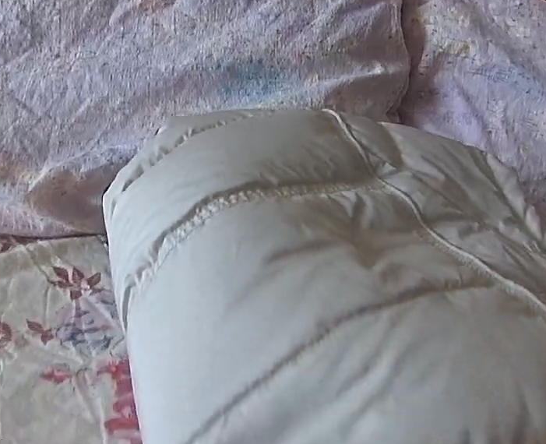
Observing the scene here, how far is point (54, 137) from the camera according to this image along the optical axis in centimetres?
38.2

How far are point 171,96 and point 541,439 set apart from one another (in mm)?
365

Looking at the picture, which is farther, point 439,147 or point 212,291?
point 439,147

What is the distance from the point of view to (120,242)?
0.233 m

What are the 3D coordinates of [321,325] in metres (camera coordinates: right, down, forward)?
(0.017, 0.035, 0.159)

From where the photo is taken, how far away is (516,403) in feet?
0.436

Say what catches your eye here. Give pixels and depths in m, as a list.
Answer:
- pale grey quilted puffer jacket [349,324]: 0.158 m

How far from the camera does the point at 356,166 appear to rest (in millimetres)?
264

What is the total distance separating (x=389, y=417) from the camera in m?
0.129

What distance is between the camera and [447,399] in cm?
13.2

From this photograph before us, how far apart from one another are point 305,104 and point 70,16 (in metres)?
0.225

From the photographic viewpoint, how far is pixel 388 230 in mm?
215

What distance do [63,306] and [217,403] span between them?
0.671 feet

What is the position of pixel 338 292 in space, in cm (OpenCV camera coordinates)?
(2.4, 2.5, 17.0)

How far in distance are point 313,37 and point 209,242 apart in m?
0.267

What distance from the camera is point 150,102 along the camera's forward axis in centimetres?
39.5

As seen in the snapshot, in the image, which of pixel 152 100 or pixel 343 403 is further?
pixel 152 100

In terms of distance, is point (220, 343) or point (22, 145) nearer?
point (220, 343)
